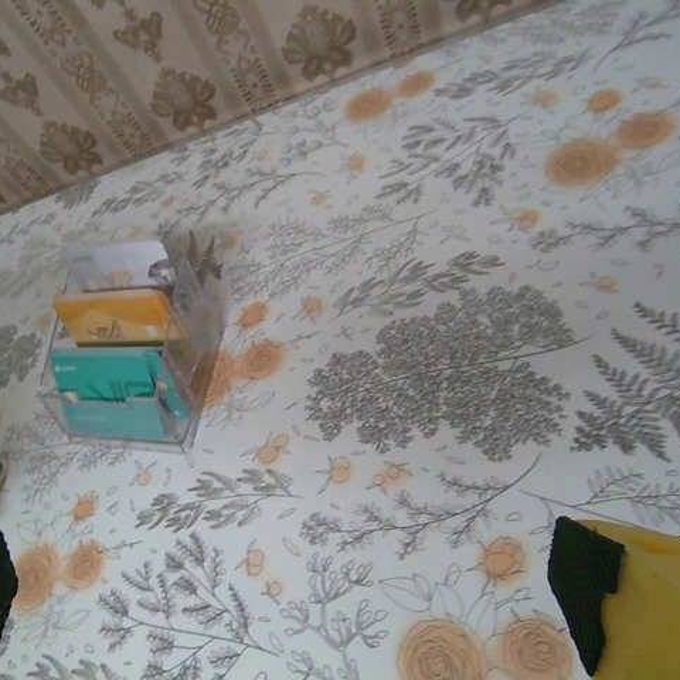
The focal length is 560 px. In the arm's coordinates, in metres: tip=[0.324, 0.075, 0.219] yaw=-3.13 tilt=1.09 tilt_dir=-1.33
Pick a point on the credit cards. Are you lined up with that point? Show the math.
Credit cards: at (112, 356)
Where the gripper would land if it went straight down: (462, 649)
Error right in the image: about -0.176 m
Error up in the image: about 0.171 m
Image right, in the arm's axes = (cos(yaw), sin(yaw)) = (cos(-3.13), sin(-3.13)) = (-1.000, -0.012)
Image up, in the arm's axes = (-sin(yaw), cos(yaw)) = (0.012, -1.000)
Move = error right * image right + error up * image up = -0.176 * (-1.000, -0.012) + 0.171 * (0.012, -1.000) = (0.178, -0.169) m
Goal = tip + move = (0.324, 0.075) + (0.178, -0.169) = (0.502, -0.094) m
Distance to move = sqrt(0.178^2 + (-0.169)^2) = 0.245 m
Lined up (within 0.02 m)? 0.245 >= 0.02, so no
